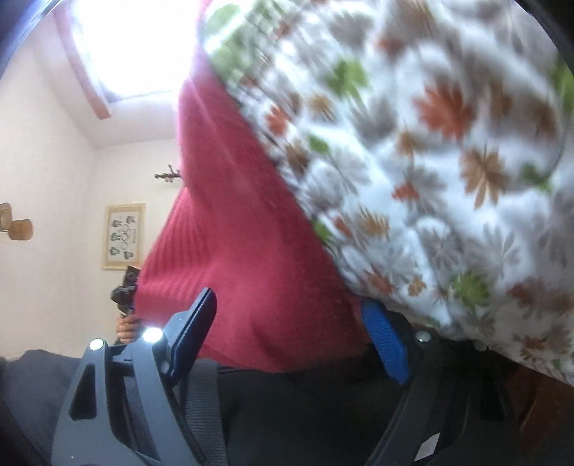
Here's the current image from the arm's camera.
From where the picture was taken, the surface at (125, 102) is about 178.8 centimetres away.
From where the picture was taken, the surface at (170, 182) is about 268.7 centimetres away.
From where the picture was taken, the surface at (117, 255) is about 245.7 centimetres away.
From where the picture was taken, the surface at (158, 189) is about 264.0 centimetres away.
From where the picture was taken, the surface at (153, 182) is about 262.2 centimetres away.
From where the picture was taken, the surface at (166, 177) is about 265.7 centimetres away.
